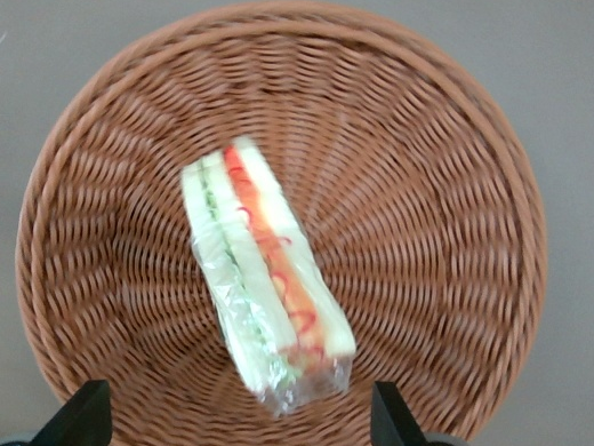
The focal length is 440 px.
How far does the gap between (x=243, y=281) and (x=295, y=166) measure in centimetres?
11.1

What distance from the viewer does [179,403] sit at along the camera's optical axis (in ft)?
0.945

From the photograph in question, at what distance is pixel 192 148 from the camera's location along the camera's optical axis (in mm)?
280

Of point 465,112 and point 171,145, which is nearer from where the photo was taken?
point 465,112

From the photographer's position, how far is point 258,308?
0.182 meters

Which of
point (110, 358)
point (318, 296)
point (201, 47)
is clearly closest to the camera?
point (318, 296)

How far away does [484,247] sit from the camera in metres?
0.270

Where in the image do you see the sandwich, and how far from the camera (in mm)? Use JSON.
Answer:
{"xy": [264, 276], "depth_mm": 192}

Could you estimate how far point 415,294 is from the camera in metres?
0.294

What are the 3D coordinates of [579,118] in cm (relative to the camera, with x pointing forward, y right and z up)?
(29.3, 18.0, 6.6)

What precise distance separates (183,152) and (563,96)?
9.60 inches

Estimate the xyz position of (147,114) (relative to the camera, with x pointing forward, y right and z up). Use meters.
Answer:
(0.255, -0.086, 0.062)

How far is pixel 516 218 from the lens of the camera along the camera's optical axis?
0.252m

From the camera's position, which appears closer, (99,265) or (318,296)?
(318,296)

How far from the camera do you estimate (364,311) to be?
11.59 inches

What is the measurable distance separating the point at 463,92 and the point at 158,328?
230 mm

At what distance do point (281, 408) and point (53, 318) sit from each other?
0.505 feet

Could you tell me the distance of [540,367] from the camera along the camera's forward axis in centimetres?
31.0
